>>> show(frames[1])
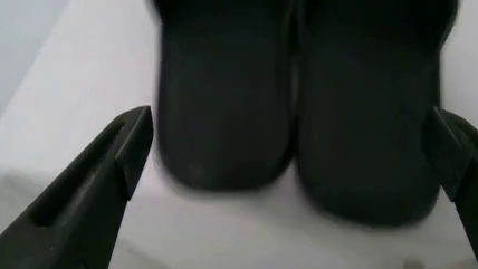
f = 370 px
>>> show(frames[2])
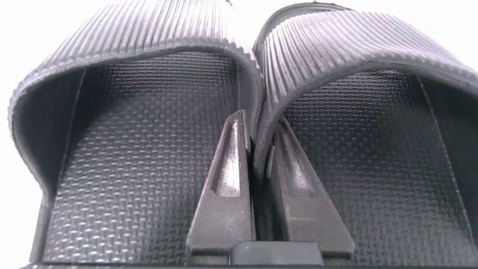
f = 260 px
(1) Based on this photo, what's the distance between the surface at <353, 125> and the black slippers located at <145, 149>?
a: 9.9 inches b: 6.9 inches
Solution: b
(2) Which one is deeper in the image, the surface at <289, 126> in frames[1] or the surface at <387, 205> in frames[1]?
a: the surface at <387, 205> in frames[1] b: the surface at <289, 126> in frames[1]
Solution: b
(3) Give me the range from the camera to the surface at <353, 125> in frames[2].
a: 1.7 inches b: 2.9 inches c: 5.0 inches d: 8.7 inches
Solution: d
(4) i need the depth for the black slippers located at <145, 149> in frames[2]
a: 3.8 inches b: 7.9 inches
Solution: b
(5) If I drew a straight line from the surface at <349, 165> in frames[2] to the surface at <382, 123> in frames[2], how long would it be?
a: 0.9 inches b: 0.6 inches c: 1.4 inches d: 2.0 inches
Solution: d
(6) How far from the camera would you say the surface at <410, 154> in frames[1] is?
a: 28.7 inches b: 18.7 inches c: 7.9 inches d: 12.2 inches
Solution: c
